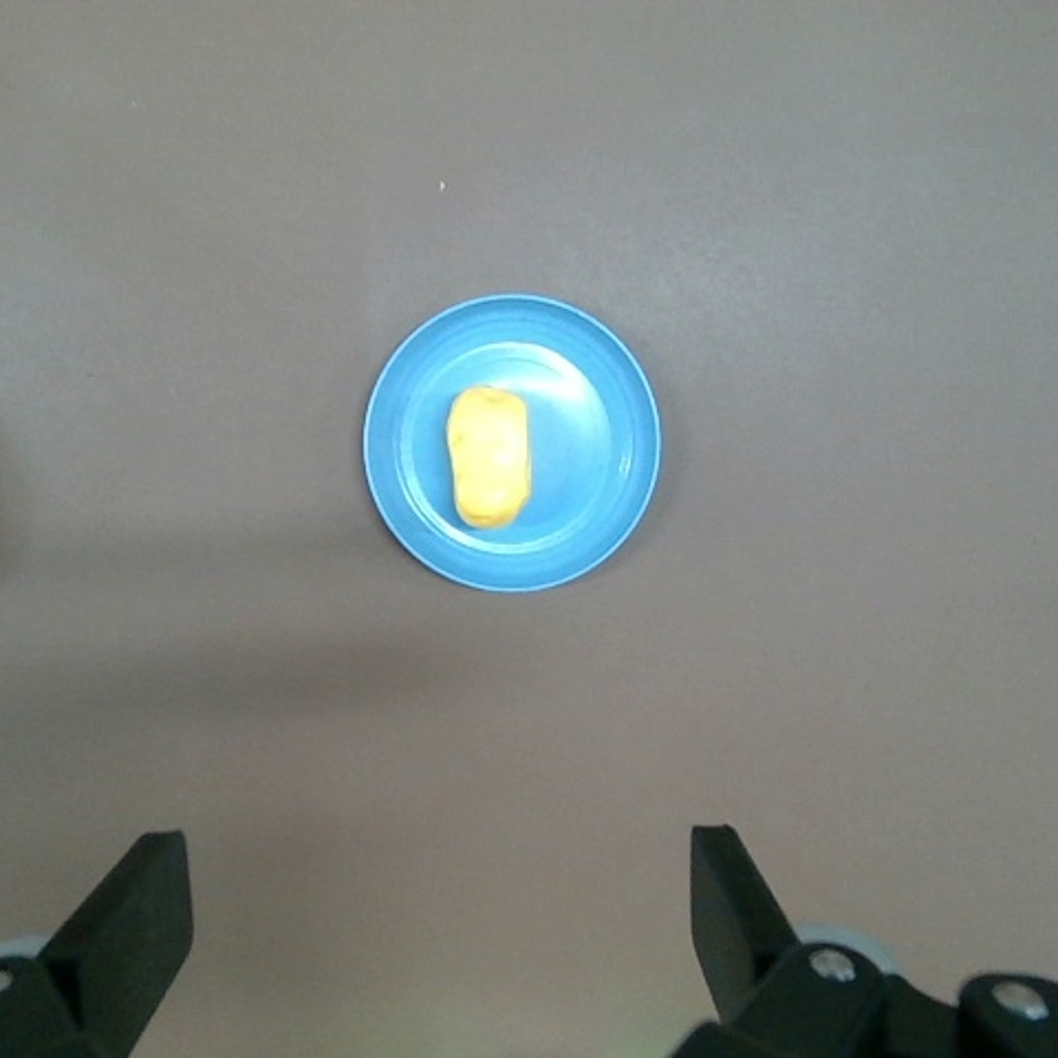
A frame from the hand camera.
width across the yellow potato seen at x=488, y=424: 2.0 inches
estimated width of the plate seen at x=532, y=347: 7.8 inches
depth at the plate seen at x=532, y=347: 22.7 inches
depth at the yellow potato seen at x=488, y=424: 21.2 inches
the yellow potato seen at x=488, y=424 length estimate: 3.6 inches
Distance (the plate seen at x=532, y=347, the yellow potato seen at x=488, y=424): 2.9 inches
